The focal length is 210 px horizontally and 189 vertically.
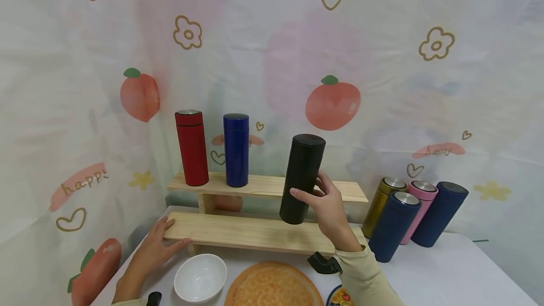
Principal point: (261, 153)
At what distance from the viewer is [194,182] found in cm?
57.5

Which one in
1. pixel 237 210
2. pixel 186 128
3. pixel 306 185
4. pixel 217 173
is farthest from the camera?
pixel 237 210

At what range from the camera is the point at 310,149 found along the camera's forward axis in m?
0.382

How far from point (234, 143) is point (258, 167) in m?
0.171

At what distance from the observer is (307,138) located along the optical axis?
0.397 m

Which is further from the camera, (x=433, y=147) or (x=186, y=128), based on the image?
(x=433, y=147)

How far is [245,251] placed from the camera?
0.585 m

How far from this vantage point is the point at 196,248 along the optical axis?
59.3 cm

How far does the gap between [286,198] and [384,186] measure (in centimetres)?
29.4

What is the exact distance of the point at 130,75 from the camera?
0.530 meters

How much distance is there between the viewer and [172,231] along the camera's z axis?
1.787 ft

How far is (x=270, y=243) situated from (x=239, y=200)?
224 millimetres

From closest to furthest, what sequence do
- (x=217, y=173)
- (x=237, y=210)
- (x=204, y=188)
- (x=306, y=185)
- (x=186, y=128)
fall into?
(x=306, y=185) → (x=186, y=128) → (x=204, y=188) → (x=217, y=173) → (x=237, y=210)

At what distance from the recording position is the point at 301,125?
59.0 cm

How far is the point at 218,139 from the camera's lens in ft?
2.020

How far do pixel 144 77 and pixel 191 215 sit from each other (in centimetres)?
45.9

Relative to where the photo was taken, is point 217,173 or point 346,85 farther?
point 217,173

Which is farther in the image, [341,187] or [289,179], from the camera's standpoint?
[341,187]

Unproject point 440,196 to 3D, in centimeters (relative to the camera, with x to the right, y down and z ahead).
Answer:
(46.4, 12.4, 53.2)

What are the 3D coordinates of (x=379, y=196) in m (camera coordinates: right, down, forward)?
(0.329, 0.135, 0.578)

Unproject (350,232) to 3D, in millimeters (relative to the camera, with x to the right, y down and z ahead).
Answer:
(155, 154, 359)

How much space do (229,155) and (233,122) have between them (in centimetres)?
9.9

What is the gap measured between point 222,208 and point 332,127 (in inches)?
18.66
